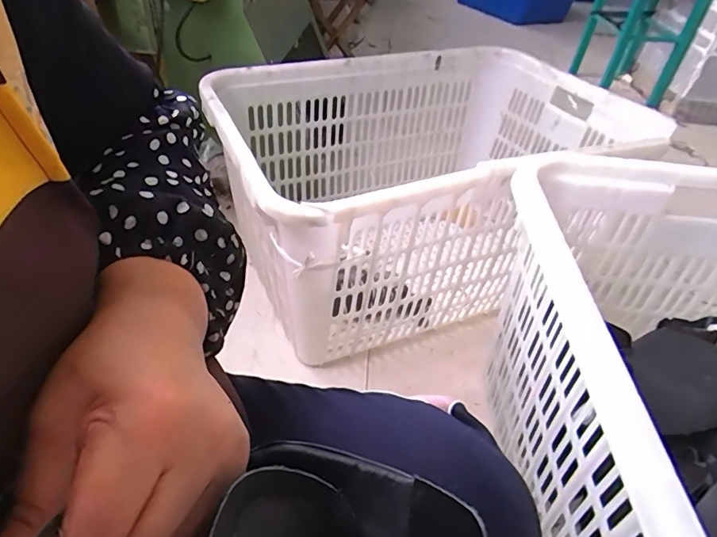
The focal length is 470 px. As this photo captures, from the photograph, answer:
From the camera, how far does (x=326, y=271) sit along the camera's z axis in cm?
65.4

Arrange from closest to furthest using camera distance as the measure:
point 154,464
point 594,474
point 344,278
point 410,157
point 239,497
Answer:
point 154,464 → point 239,497 → point 594,474 → point 344,278 → point 410,157

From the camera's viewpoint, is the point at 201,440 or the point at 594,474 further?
the point at 594,474

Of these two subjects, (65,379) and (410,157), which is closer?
(65,379)

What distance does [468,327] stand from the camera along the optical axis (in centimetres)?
94.1

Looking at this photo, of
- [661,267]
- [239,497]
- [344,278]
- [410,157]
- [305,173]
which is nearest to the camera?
[239,497]

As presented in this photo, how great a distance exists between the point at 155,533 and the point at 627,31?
2.422m

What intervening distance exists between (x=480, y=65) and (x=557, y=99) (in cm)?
18.3

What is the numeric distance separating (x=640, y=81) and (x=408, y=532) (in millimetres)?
2332

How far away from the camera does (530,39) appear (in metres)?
2.421

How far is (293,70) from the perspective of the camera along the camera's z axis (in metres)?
0.918

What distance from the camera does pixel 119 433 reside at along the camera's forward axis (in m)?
0.150

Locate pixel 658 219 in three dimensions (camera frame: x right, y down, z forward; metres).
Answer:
(0.430, -0.071, 0.724)

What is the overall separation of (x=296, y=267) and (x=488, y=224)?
1.052 feet

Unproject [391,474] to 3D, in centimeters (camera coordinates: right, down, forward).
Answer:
(1.5, 9.7, 22.5)

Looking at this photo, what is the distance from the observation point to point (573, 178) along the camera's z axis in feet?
2.205

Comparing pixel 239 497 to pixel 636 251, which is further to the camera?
pixel 636 251

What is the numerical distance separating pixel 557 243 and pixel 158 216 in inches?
16.79

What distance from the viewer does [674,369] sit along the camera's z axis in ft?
2.311

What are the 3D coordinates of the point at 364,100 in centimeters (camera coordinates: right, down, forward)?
(1.0, -36.2, 102.2)

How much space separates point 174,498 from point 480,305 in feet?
2.780

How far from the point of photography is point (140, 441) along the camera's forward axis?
0.150 metres

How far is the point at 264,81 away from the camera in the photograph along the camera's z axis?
0.896m
